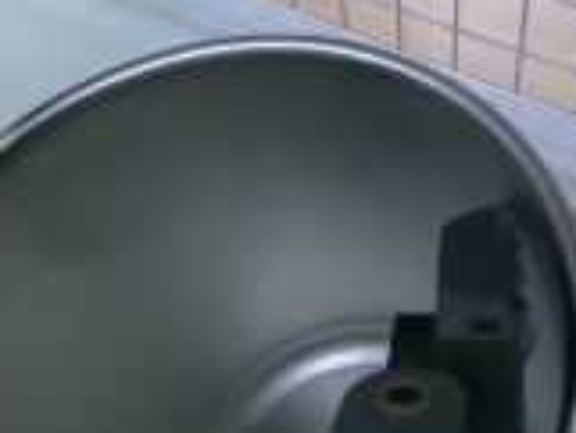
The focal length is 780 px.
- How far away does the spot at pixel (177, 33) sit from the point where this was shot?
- About 33.1 cm.
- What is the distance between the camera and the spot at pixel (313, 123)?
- About 15.3 cm.
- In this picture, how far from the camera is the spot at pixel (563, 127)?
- About 26.6 cm.
